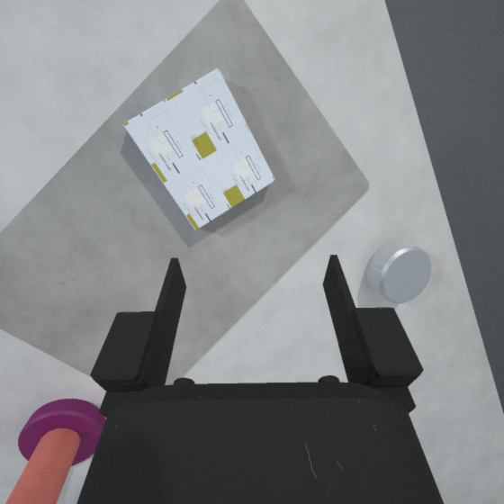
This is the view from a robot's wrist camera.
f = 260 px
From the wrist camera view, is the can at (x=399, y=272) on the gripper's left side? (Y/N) N
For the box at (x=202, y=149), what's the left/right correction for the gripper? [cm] left 5.0 centimetres
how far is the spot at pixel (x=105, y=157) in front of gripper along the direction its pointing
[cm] 18.2 centimetres
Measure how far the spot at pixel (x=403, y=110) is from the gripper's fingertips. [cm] 34.1 centimetres
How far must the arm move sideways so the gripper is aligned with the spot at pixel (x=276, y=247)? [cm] right 3.2 centimetres
